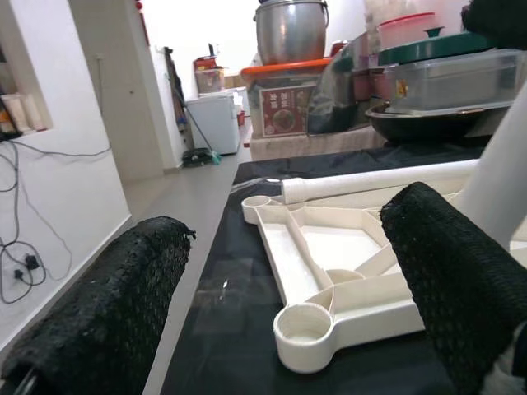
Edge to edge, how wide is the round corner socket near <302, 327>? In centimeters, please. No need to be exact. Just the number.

5

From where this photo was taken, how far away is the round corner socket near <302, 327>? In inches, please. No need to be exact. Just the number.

12

